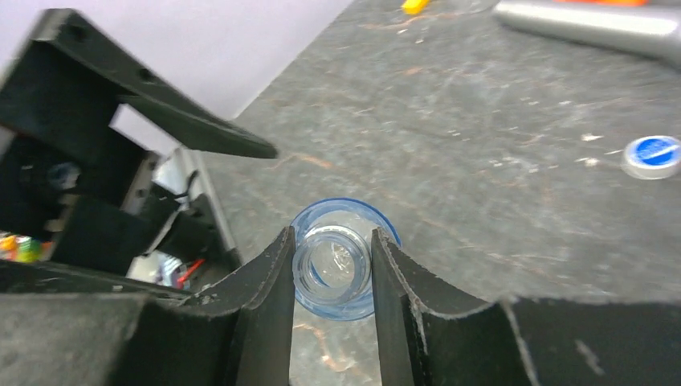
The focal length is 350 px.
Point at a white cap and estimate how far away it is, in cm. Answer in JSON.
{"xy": [651, 158], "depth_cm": 24.9}
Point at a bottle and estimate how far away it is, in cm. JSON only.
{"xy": [334, 224], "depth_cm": 16.4}
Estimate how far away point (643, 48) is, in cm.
29.1
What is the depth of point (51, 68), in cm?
16.5
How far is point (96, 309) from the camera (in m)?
0.034
